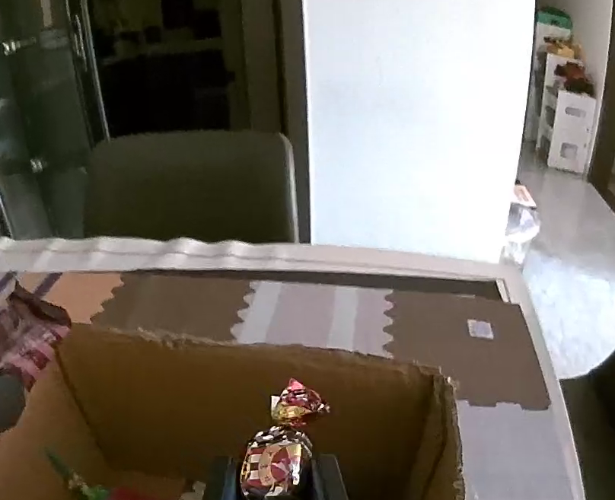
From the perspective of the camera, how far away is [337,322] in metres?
0.477

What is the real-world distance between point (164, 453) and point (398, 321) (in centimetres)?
28.0

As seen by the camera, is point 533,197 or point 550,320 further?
point 533,197

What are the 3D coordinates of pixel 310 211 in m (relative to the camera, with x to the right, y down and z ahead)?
(0.009, -0.116, 1.420)

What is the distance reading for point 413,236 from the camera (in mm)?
1403

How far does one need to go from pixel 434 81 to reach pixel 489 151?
24.4 centimetres

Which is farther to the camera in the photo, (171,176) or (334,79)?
(334,79)

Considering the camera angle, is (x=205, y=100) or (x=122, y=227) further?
(x=205, y=100)

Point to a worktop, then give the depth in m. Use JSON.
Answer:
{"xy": [511, 426], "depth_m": 0.352}

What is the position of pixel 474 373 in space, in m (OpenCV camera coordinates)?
(0.158, 0.110, 0.409)

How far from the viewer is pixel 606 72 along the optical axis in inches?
102.04

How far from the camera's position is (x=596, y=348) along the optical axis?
1500 mm

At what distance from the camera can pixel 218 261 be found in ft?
1.919

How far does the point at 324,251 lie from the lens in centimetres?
60.3

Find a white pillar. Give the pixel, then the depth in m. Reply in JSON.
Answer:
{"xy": [411, 33], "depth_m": 1.111}

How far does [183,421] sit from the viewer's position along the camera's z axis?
0.857 feet

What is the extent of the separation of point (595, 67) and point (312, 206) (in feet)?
8.997

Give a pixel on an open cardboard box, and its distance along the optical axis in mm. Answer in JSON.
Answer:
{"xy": [449, 475], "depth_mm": 170}

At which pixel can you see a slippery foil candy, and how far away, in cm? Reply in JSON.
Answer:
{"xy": [276, 464], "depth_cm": 9.8}

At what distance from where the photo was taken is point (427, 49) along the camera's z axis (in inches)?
44.32

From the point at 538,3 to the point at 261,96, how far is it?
3.547 m
